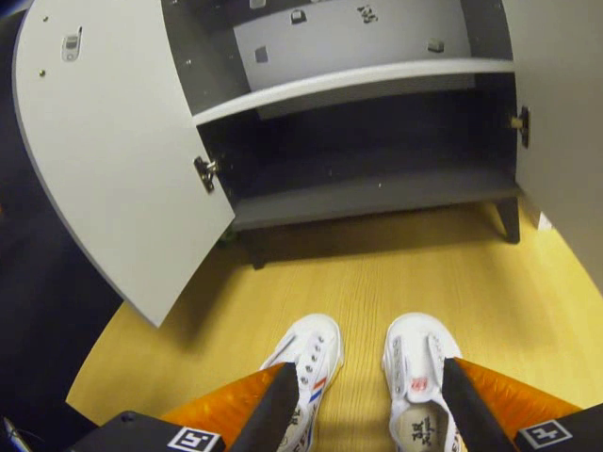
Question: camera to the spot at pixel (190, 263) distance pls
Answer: 0.394 m.

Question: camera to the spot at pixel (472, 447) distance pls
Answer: 0.070 m.

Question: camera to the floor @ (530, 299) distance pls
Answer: 0.317 m.

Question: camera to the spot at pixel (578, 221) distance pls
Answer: 0.204 m.

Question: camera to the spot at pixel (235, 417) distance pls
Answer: 0.095 m.

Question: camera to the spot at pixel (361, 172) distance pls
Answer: 0.526 m.

